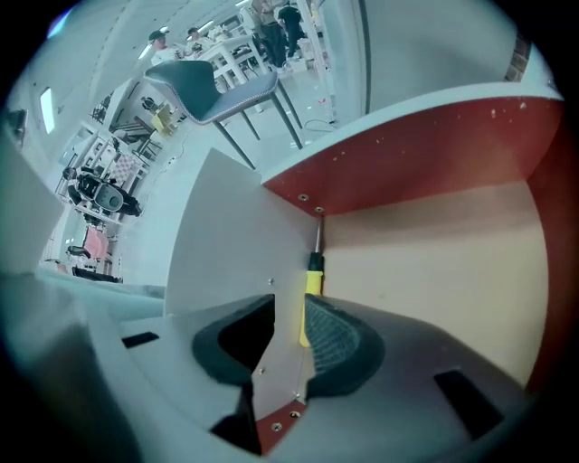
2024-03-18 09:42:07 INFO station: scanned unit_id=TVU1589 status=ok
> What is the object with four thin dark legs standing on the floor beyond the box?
A chair
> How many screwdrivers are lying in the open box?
There is one screwdriver in the box.
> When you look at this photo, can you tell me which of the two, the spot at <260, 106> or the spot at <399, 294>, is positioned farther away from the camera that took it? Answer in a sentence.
I'd go with the spot at <260, 106>.
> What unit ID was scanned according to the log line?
TVU1589
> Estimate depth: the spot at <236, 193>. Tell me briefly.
Estimated at 11.6 centimeters.
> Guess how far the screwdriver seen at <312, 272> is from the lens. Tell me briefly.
Estimated at 16.7 centimeters.
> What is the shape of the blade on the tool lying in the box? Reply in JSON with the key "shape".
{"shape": "long, thin and straight"}
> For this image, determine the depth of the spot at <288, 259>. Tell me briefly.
Somewhere near 15.0 centimeters.
